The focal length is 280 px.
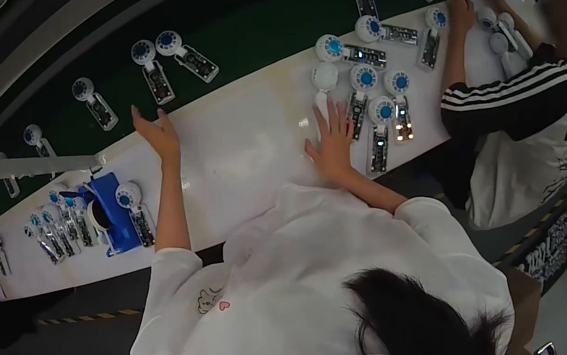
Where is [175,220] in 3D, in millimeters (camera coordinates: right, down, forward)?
(-193, 79, 484)

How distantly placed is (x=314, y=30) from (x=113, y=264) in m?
0.797

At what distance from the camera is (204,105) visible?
623mm

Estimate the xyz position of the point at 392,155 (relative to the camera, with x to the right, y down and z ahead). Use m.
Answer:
(0.251, -0.045, 0.614)

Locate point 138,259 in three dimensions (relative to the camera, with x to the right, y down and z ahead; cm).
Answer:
(-38.0, 22.8, 66.4)

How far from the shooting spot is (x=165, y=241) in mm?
450

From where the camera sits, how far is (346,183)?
0.556 meters

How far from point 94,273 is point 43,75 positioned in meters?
0.627

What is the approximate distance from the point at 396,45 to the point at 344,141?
27.6cm

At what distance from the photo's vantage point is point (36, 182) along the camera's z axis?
62.9 cm

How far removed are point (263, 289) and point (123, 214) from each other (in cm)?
48.9

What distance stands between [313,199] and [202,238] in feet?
1.014

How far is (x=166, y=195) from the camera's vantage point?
0.496 meters

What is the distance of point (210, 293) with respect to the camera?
0.324 m

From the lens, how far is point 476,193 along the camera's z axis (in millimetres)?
664

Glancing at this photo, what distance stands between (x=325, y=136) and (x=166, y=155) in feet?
1.046

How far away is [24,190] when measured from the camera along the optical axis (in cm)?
62.9

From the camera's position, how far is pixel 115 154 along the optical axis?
62.2 centimetres
